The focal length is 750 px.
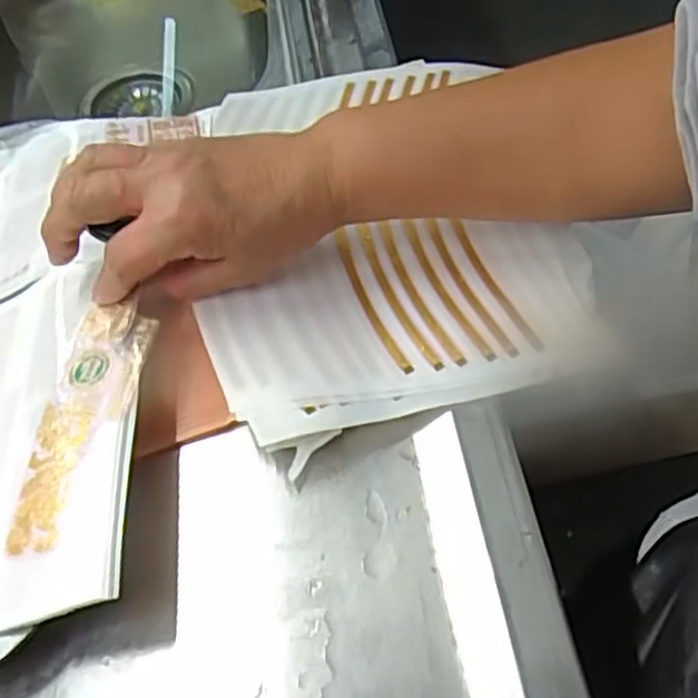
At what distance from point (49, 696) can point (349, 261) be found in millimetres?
241

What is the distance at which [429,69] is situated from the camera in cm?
50.3

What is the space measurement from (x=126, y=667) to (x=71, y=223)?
0.639 feet

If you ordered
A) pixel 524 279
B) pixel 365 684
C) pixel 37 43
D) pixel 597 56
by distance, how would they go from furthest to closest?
pixel 37 43, pixel 524 279, pixel 597 56, pixel 365 684

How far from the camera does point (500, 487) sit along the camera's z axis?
1.088 feet

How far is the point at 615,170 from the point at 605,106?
0.098 feet

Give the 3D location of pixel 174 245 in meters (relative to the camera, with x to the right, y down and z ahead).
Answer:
(-0.078, -0.047, 0.343)

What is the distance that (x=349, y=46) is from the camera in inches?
21.52

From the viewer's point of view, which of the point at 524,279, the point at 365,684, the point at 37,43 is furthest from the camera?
the point at 37,43

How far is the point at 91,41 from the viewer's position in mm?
814

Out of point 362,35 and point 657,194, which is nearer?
point 657,194

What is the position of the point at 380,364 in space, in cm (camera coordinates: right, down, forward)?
(1.5, 0.7, 36.8)

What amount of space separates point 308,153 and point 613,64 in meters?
0.148

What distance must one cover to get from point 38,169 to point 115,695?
1.074 ft

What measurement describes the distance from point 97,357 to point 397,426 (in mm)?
146

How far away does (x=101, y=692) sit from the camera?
31.1 cm

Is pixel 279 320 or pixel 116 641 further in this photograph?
pixel 279 320

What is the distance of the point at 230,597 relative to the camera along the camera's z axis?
1.071ft

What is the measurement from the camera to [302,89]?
0.504 metres

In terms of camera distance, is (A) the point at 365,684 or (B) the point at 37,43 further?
(B) the point at 37,43

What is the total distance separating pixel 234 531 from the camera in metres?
0.344

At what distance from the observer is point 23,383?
0.379 meters

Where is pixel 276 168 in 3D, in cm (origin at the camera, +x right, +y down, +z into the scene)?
(-3.4, -8.5, 35.5)
